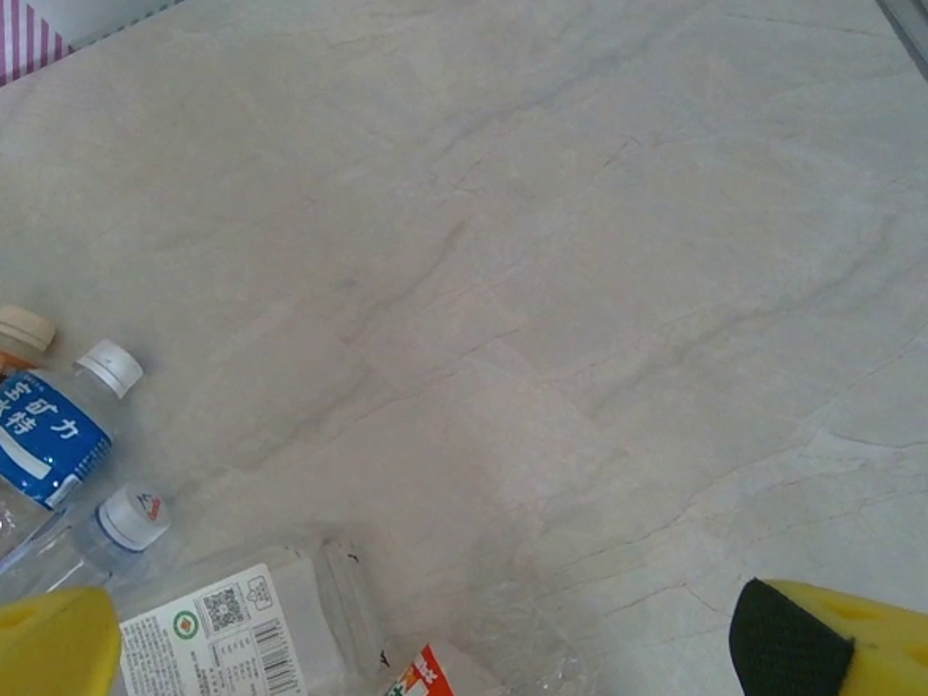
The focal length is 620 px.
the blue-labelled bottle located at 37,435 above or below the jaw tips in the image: above
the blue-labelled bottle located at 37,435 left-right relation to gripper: left
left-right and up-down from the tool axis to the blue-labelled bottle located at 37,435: left: 192 mm / down: 88 mm
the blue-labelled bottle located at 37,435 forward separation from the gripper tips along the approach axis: 196 mm
